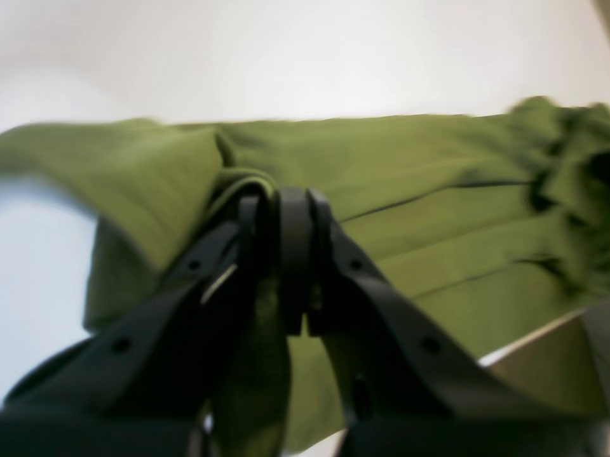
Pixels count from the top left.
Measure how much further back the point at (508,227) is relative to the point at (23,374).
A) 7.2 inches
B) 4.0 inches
A
